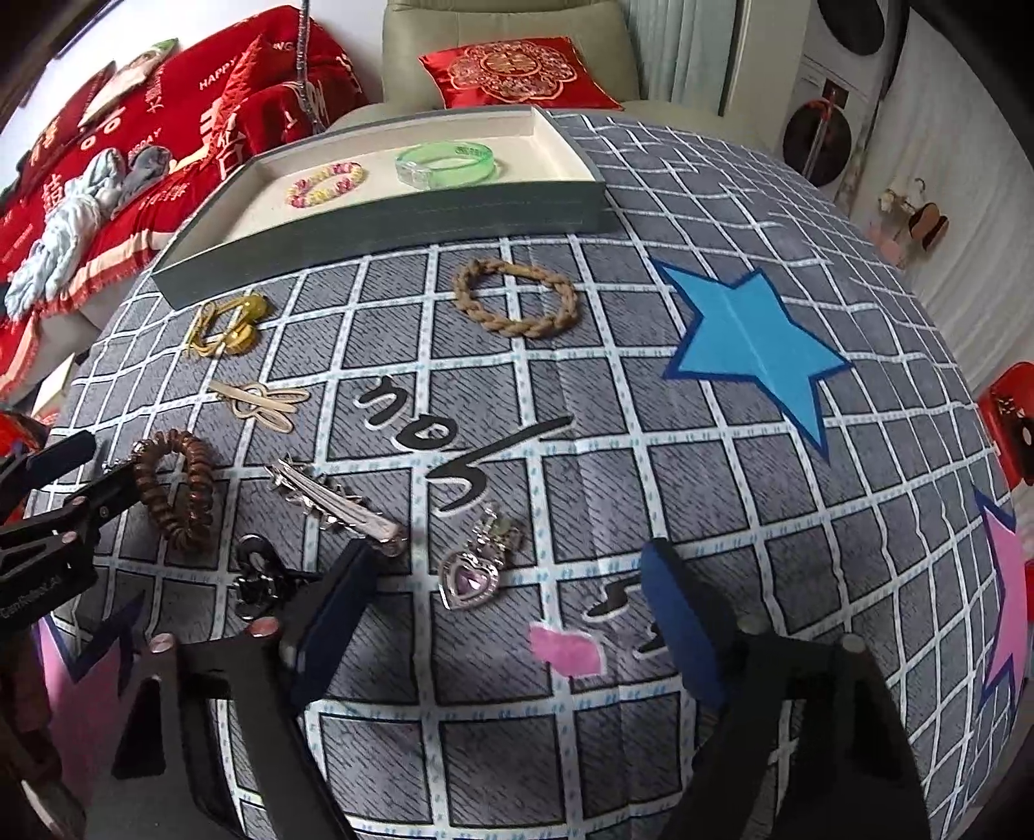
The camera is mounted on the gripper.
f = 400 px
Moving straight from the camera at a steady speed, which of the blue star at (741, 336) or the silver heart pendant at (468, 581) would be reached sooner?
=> the silver heart pendant
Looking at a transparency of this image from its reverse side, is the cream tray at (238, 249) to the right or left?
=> right
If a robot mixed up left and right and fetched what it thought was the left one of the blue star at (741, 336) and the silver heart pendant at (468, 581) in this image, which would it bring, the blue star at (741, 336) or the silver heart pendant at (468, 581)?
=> the blue star
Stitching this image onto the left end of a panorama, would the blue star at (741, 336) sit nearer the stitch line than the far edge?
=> yes
